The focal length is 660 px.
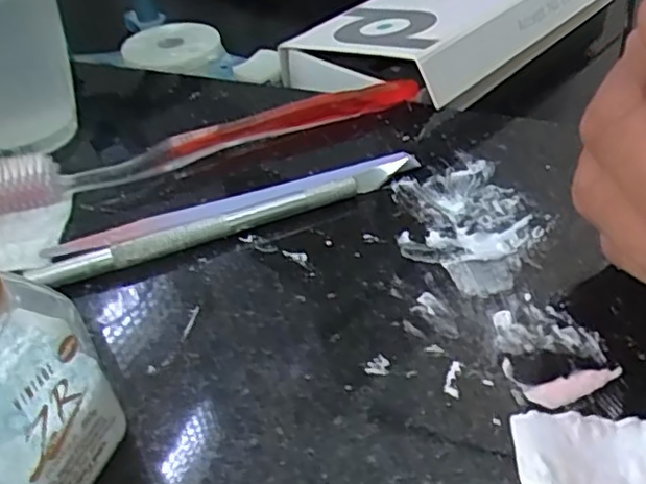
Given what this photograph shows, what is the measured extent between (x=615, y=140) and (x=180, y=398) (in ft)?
0.412

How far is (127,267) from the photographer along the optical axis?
0.717 ft

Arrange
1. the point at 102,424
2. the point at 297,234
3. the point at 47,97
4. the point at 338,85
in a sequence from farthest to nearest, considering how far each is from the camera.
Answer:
the point at 338,85 > the point at 47,97 > the point at 297,234 > the point at 102,424

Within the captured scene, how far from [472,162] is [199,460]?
0.152 metres

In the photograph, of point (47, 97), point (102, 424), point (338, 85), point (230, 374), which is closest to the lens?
point (102, 424)

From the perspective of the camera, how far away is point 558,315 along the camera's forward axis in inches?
7.50

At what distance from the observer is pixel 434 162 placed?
254 millimetres

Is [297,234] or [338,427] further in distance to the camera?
[297,234]

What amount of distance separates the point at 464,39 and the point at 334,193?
0.113 metres

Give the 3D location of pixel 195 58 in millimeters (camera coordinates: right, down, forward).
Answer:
(-70, -100, 359)

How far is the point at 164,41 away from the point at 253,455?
0.920 ft

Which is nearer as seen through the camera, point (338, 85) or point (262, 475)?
point (262, 475)

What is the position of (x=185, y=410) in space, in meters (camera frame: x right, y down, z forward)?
(-0.037, 0.045, 0.174)

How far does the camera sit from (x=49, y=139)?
27.9cm

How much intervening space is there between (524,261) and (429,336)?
0.148 ft

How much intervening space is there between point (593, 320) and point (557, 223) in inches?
1.75

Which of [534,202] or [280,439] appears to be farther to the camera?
[534,202]

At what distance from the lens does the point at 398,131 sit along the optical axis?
0.898ft

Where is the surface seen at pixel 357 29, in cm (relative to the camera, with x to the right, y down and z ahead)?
(1.7, -10.7, 33.2)

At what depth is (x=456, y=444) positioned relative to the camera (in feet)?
0.531

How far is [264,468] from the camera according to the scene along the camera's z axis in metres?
0.161

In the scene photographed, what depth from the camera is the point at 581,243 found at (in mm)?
213

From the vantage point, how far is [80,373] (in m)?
0.155
